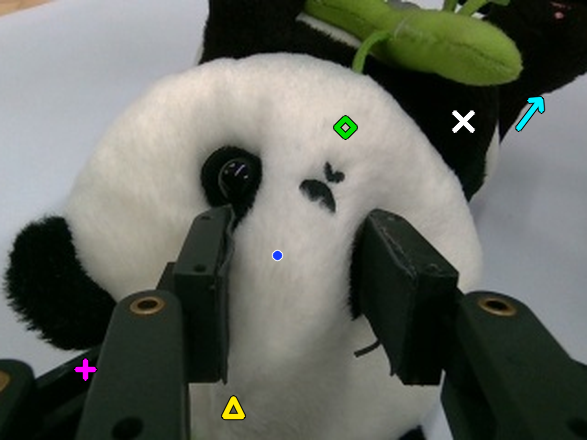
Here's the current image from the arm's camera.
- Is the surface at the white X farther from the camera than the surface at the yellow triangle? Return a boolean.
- True
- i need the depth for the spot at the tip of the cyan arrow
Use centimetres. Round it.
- 36 cm, roughly.
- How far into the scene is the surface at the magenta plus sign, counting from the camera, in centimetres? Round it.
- Close to 7 cm.
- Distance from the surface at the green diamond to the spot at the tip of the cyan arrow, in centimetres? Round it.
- Just about 33 cm.
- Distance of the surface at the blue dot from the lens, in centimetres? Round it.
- Around 10 cm.
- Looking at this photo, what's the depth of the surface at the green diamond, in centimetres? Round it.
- Roughly 12 cm from the viewpoint.
